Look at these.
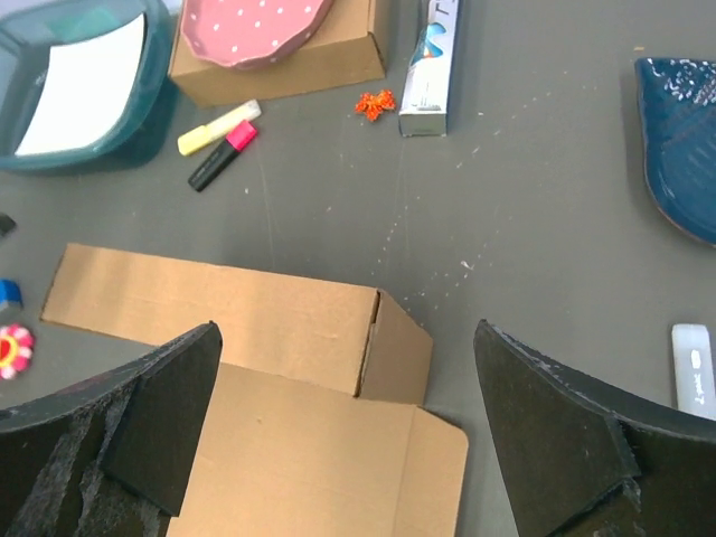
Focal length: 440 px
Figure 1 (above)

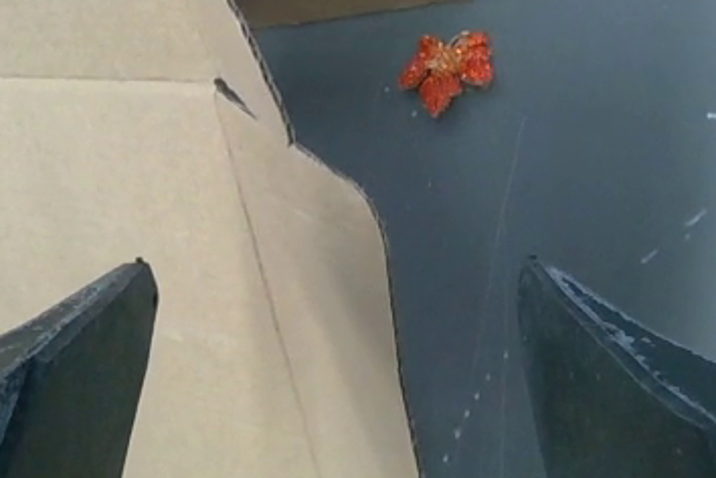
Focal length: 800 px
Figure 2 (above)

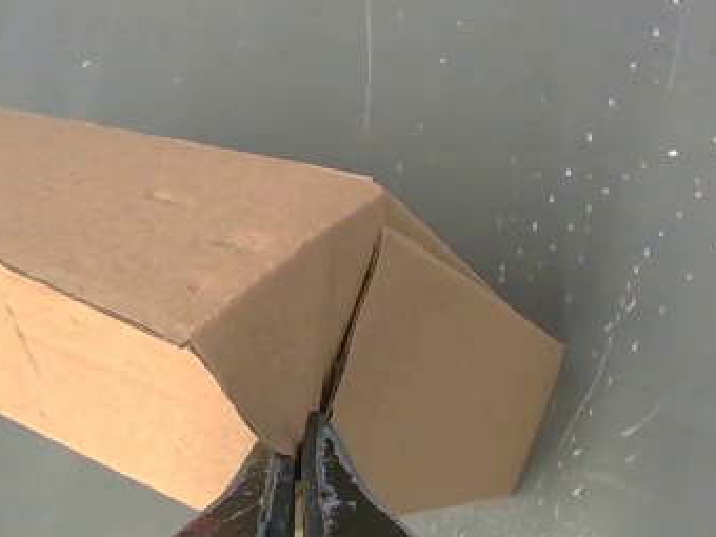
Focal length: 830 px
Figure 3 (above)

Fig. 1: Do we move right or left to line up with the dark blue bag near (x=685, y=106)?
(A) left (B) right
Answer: (B)
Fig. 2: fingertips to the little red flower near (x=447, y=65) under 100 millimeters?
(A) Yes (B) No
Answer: (B)
